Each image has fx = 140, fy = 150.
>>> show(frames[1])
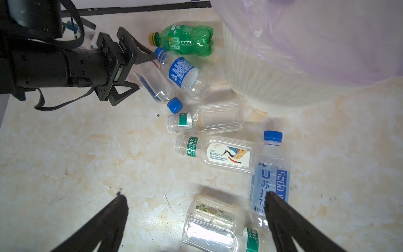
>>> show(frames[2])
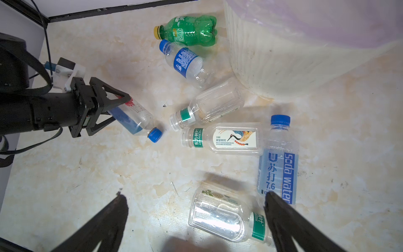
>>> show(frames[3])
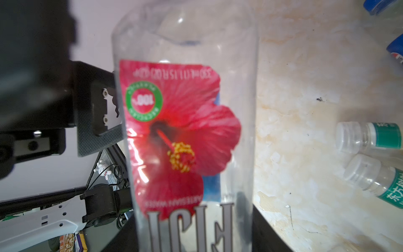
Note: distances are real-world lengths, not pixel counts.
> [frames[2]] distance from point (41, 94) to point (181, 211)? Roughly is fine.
33 cm
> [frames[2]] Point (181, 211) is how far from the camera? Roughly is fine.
32 cm
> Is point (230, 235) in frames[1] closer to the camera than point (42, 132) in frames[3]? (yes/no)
No
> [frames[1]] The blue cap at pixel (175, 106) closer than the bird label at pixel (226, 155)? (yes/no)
No
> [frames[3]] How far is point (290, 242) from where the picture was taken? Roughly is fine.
24 cm
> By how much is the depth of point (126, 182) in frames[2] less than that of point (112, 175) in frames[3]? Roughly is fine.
17 cm
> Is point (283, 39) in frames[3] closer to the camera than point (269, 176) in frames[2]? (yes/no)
No
